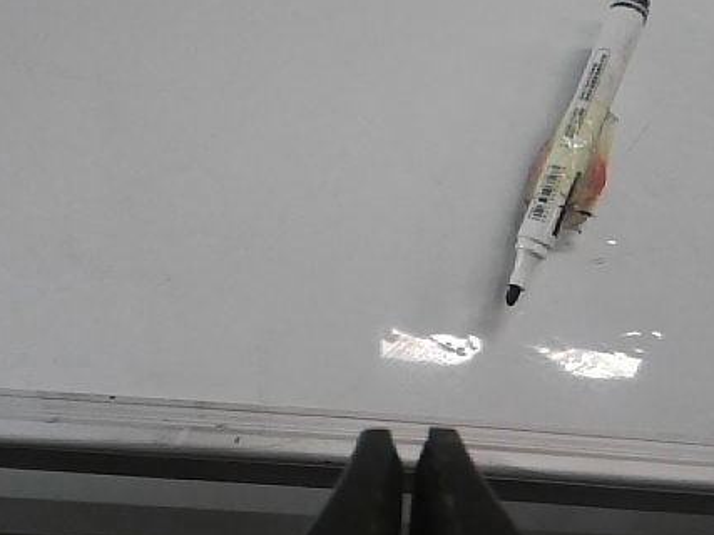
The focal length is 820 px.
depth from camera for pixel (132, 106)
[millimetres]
Close to 335 mm.
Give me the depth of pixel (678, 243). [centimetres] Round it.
I'd say 33 cm.
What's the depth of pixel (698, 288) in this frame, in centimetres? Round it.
Roughly 33 cm.
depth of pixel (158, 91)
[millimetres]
I'd say 336 mm.
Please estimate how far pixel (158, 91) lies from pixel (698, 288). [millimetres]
Roughly 233 mm in a straight line.
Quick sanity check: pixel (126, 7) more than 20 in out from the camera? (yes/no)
no
